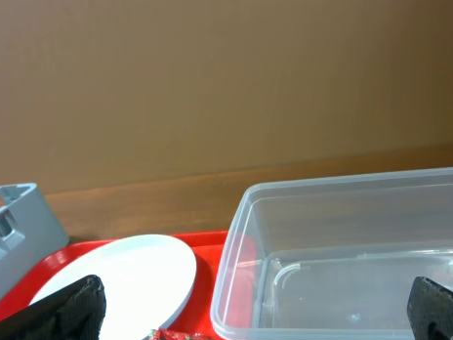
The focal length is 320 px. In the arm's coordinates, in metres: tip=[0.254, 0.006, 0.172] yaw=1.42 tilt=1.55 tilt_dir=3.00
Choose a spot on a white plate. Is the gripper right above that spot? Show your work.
White plate: pixel (144, 265)
Spot straight below the gripper: below the picture
Error right in the picture ~ -0.171 m
Error up in the picture ~ 0.237 m
Picture right, in the arm's axes = (cos(yaw), sin(yaw)) = (cos(1.42), sin(1.42)) = (0.150, 0.989)
Picture up, in the arm's axes = (-sin(yaw), cos(yaw)) = (-0.989, 0.150)
Move = error right * picture right + error up * picture up = -0.171 * (0.150, 0.989) + 0.237 * (-0.989, 0.150) = (-0.260, -0.134) m
Target = tip + move = (0.254, 0.006) + (-0.260, -0.134) = (-0.006, -0.128) m
Length of the move = sqrt((-0.260)**2 + (-0.134)**2) = 0.292 m
Lined up (within 0.02 m)? 0.292 >= 0.02, so no
